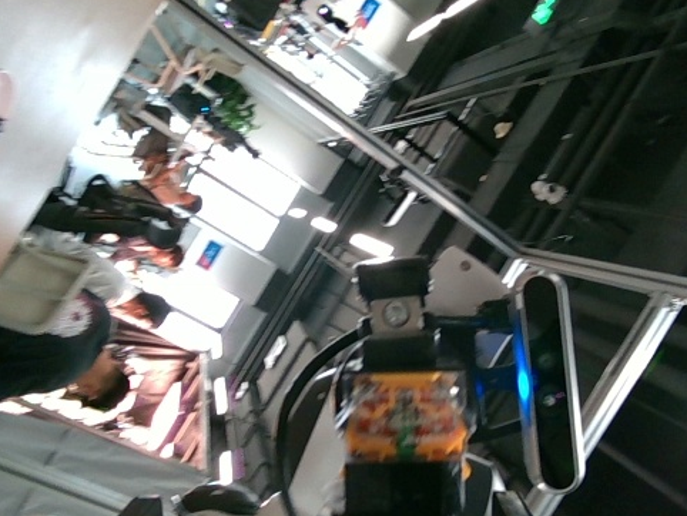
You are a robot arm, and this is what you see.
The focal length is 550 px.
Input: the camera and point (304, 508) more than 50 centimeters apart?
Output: no
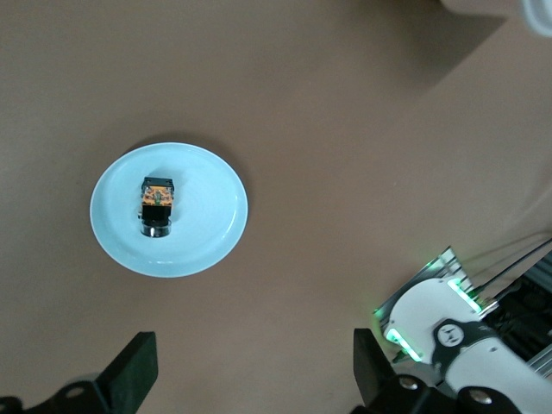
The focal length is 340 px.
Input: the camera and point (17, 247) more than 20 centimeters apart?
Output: yes
